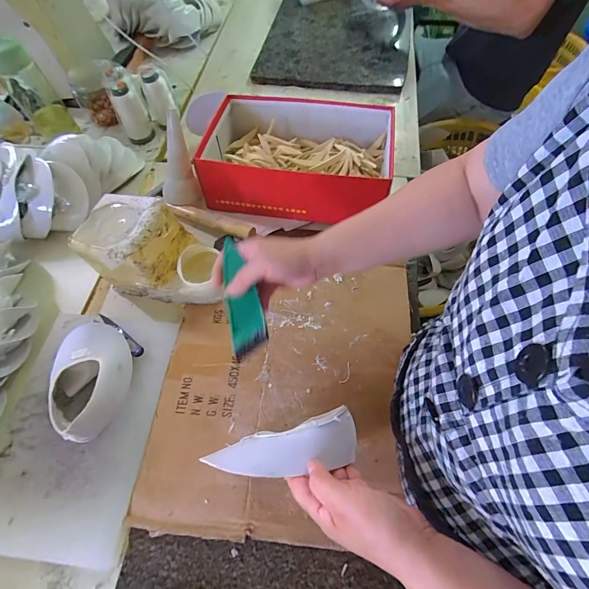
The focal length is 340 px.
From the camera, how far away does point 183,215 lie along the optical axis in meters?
0.629

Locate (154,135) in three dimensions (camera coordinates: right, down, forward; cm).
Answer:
(-33.3, -37.7, 81.5)

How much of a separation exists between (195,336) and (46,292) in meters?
0.307

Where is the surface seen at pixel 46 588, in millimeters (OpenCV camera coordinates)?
(-282, 335, 391)

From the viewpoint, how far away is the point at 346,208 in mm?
585

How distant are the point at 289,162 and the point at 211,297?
0.303 meters

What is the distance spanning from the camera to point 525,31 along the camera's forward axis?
821mm

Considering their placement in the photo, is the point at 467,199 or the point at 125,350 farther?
the point at 125,350

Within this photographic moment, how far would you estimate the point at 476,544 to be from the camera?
28.6 centimetres

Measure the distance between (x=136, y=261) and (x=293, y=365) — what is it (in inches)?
10.01

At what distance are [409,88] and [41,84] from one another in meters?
0.902

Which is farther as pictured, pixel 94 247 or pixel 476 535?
pixel 94 247

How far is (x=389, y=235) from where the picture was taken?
1.280 ft

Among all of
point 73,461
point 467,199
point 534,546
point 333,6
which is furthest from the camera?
point 333,6

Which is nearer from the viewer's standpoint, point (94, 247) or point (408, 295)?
point (94, 247)

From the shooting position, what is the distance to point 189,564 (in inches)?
15.15

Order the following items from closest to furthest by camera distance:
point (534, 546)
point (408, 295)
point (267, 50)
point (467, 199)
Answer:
point (534, 546), point (467, 199), point (408, 295), point (267, 50)

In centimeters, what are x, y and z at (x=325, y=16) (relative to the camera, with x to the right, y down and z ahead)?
(9.0, -80.5, 99.4)

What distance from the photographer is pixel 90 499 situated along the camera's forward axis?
0.409m

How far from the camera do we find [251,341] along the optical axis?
0.380 m

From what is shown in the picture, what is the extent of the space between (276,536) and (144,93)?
90.9cm

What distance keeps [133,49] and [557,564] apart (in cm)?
121.2

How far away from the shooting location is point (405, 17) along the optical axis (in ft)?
3.204
